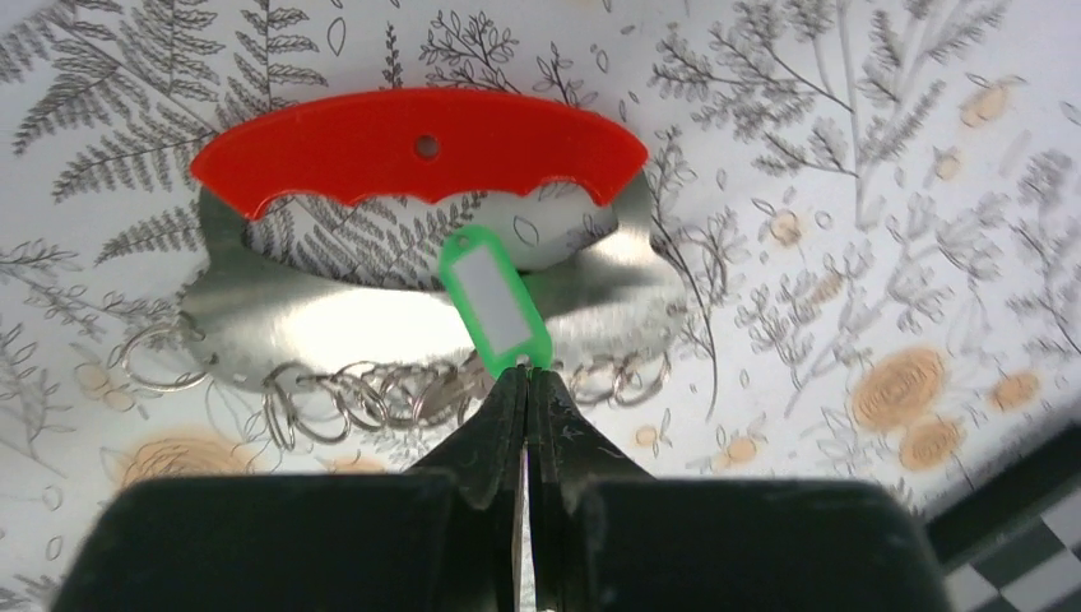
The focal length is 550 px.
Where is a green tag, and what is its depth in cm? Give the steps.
Position in the image: (478, 274)
Endpoints: (462, 319), (525, 287)
Size in pixels = sqrt((525 - 462)^2 + (319 - 287)^2) = 71 px
True size: about 2.0 cm
Depth = focal length * true size / size in pixels = 550 * 2.0 / 71 = 15.5 cm
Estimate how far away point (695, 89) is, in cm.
15.0
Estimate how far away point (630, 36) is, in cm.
14.1
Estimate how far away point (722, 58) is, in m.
0.147
